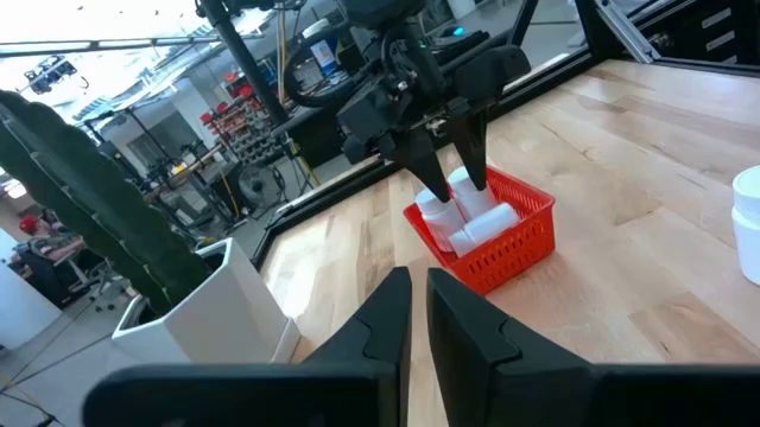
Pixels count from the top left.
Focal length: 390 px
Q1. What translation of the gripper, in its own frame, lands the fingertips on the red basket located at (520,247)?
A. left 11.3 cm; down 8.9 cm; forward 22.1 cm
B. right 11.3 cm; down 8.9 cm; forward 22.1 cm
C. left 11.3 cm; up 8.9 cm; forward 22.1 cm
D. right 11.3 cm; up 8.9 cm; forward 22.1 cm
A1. B

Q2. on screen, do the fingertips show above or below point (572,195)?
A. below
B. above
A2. A

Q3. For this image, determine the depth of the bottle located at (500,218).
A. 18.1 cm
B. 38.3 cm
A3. B

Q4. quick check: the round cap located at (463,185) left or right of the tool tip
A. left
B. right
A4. B

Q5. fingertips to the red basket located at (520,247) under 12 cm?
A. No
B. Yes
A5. A

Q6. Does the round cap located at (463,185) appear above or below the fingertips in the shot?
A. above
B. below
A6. A

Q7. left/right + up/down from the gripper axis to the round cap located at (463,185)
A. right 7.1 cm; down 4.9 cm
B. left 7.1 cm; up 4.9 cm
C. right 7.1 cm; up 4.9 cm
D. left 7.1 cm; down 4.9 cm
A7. A

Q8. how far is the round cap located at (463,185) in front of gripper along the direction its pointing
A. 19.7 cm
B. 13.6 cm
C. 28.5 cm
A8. C

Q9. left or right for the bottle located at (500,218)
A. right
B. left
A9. A

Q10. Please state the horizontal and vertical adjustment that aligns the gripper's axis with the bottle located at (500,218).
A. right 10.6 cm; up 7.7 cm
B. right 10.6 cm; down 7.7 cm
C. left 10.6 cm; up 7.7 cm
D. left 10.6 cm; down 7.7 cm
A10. B

